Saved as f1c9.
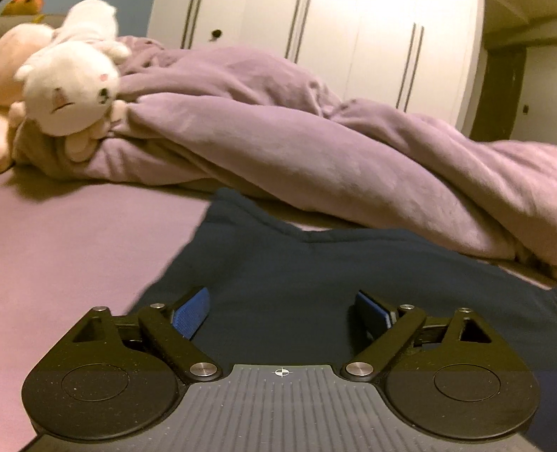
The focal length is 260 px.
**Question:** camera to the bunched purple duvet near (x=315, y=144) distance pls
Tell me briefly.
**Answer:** Its depth is about 30.3cm.

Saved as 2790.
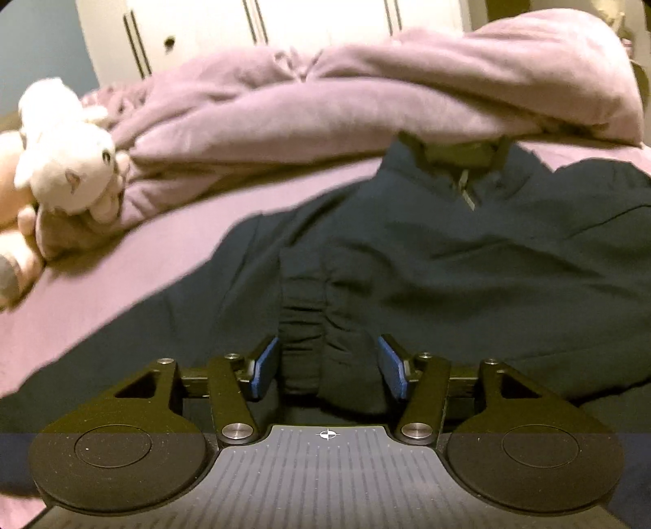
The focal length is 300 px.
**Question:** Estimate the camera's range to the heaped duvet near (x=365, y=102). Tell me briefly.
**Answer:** Maybe 35.6cm.

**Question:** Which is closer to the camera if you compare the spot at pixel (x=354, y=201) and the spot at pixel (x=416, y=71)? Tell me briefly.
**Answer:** The spot at pixel (x=354, y=201) is in front.

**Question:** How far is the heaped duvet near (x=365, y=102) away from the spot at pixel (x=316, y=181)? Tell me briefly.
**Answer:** Best guess: 12.8cm.

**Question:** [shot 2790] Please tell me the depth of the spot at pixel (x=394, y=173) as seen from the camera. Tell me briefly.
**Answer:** It's about 27.2cm away.

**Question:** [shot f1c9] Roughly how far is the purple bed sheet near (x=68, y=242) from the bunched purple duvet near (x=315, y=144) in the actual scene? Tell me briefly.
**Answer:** approx 30.6cm

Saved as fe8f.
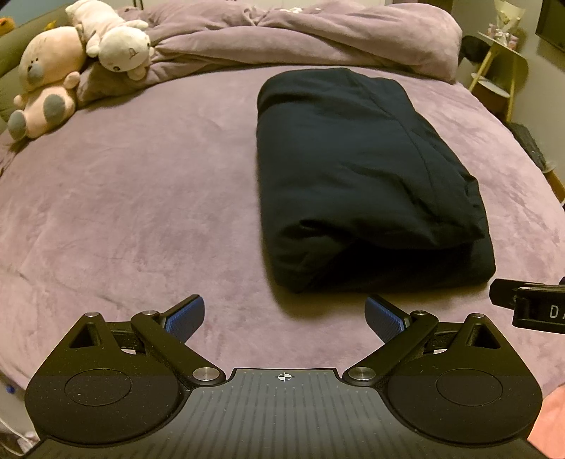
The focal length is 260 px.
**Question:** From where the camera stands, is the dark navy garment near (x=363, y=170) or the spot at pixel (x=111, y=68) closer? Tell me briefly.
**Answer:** I'd say the dark navy garment near (x=363, y=170).

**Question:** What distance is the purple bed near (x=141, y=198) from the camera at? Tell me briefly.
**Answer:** I'd say 34.0cm.

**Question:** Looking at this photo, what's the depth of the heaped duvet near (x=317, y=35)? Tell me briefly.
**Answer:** Its depth is about 60.8cm.

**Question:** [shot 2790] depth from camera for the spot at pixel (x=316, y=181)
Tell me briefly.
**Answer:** I'd estimate 39.1cm.

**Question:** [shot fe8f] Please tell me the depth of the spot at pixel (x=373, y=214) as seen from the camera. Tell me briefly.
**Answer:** The camera is 18.3cm from the spot at pixel (x=373, y=214).

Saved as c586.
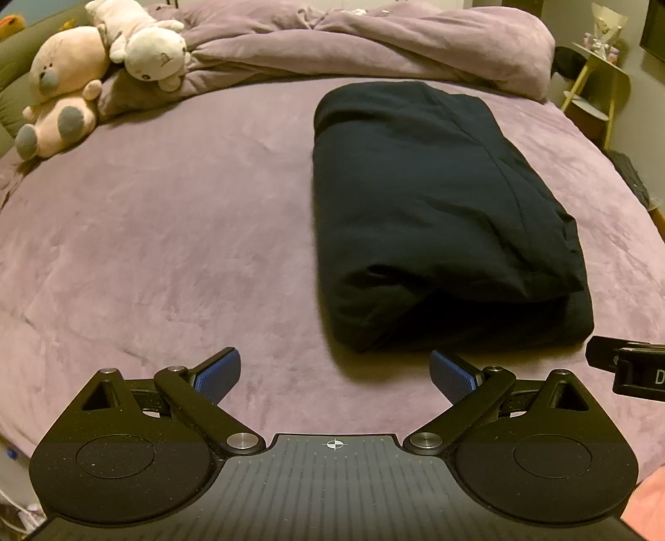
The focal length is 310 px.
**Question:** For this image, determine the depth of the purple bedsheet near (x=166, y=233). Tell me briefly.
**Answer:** Its depth is about 33.7cm.

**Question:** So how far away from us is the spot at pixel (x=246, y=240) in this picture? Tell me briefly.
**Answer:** Close to 32.2cm.

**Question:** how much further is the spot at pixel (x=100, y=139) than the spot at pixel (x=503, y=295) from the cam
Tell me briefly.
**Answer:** Around 40.3cm, I think.

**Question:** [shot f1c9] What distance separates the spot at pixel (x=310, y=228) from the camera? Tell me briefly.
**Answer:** Around 31.9cm.

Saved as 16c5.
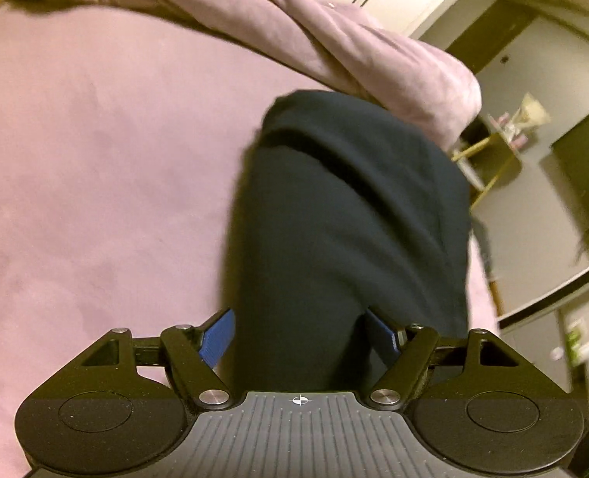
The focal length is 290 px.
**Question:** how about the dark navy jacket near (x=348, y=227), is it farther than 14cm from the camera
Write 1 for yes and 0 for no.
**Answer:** 1

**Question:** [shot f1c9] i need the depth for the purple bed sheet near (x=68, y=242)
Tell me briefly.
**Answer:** Approximately 21.4cm.

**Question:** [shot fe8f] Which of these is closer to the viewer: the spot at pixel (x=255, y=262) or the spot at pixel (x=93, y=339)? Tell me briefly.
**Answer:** The spot at pixel (x=93, y=339) is the nearer one.

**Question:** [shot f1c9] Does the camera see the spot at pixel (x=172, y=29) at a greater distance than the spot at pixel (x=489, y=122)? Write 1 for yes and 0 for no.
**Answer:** 0

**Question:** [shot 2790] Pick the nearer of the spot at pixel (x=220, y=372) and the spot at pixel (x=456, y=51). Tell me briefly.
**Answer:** The spot at pixel (x=220, y=372), by the look of it.

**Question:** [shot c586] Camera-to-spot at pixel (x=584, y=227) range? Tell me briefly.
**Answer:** Estimated at 33.0cm.

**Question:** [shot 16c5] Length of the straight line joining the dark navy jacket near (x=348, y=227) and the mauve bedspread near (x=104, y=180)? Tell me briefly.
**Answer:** Roughly 21.4cm.

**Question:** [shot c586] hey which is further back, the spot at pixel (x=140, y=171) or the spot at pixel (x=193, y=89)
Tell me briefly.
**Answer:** I think the spot at pixel (x=193, y=89).

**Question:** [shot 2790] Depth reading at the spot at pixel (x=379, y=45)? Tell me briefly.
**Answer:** The camera is 35.8cm from the spot at pixel (x=379, y=45).

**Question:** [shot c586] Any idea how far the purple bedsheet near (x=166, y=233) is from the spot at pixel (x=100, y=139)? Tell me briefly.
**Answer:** About 56.6cm apart.

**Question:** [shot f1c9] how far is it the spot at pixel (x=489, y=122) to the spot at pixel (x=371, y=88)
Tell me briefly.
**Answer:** Close to 195.2cm.

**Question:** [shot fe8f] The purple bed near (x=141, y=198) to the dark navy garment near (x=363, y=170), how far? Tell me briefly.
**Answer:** roughly 30.3cm

